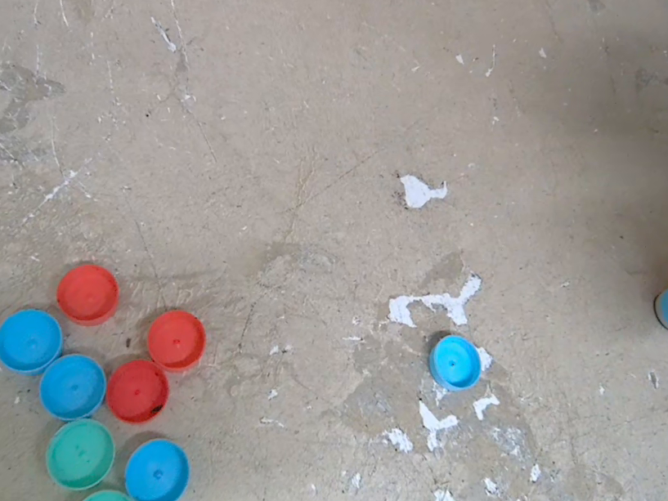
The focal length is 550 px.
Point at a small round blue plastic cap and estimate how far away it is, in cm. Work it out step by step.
Pixel: (30, 333)
Edge pixels: (5, 320), (50, 362)
Apparent size = √((50 - 5)² + (362 - 320)²) = 62 px
Real size ≈ 2.6 cm
Depth = focal length · real size / apparent size = 550 · 2.6 / 62 = 23.1 cm
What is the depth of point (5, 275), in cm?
25.1
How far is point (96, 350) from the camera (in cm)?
25.0
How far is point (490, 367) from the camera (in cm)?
29.6
